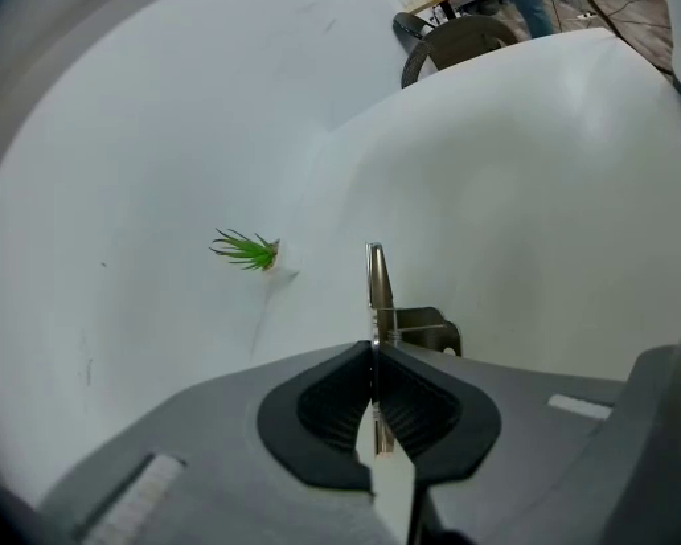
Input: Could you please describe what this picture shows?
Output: A gripper with black fingertips holds a metallic object over a white surface, with a small green spiky plant to the left and a dark chair in the background.
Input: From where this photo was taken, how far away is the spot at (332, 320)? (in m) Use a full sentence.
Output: Measured from the camera, the spot at (332, 320) is 0.234m away.
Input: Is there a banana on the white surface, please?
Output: No, there is no banana on the white surface.
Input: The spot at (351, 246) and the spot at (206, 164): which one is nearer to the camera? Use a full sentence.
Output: When the spot at (351, 246) and the spot at (206, 164) are compared by distance to the camera, the closer is the spot at (351, 246).
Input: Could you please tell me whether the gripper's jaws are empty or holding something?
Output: Holding a metallic object
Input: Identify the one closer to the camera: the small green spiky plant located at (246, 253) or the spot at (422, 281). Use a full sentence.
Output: From the camera's viewpoint, the closer of the small green spiky plant located at (246, 253) and the spot at (422, 281) is the spot at (422, 281).
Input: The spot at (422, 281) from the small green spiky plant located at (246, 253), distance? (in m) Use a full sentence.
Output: Measured in 3D, the distance from the spot at (422, 281) to the small green spiky plant located at (246, 253) is 0.245m.
